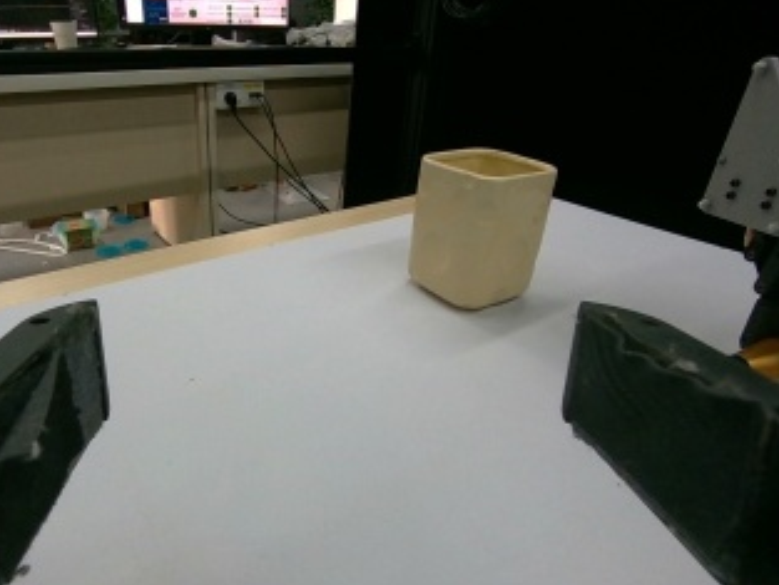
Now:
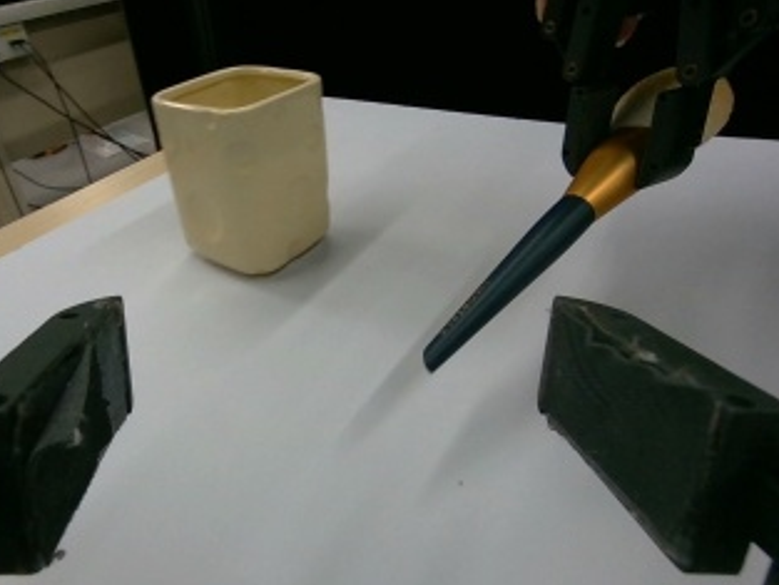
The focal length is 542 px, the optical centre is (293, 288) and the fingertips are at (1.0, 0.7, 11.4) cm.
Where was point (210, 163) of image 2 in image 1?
[456, 212]
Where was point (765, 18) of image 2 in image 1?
out of view
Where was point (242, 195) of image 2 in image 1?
[474, 242]
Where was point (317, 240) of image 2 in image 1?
[514, 296]
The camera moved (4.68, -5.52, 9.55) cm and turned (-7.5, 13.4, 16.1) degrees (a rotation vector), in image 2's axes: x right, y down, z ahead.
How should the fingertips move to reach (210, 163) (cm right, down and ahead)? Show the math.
Match in image 1: (456, 212)
Lens distortion: small
Without the rotation = (456, 212) rotated by (7.5, -13.4, -16.1) degrees = (292, 118)
Parallax in x = 292 - 210 = 82 px
Pixels from centre = 292 - 293 = -1 px
Depth = (focal length * move right - pixels from centre * move ahead) / parallax = (542 * 4.68 - (-1) * 9.55) / 82 = (2536.56 - (-9.55)) / 82 = 2546.11 / 82 = 31.1 cm
Right of the camera = (x - centre x) * depth / focal length = (210 - 293) * 31.1 / 542 = -4.8 cm
Down from the camera = (y - centre y) * depth / focal length = (163 - 288) * 31.1 / 542 = -7.2 cm
From the fingertips = (right, down, depth) - fingertips = (-4.8, -7.2, 31.1) - (1.0, 0.7, 11.4) = (-5.8, -7.9, 19.7) cm
If I closed now, would that point be between the fingertips? no
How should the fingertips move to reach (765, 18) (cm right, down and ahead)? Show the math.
Match in image 1: out of view, so can't triangulate
Depth: about 18.0 cm
Right of the camera = (x - centre x) * depth / focal length = (765 - 293) * 18.0 / 542 = 15.7 cm
Down from the camera = (y - centre y) * depth / focal length = (18 - 288) * 18.0 / 542 = -9.0 cm
From the fingertips = (right, down, depth) - fingertips = (15.7, -9.0, 18.0) - (1.0, 0.7, 11.4) = (14.7, -9.7, 6.6) cm
If I closed now, would that point be between the fingertips? no
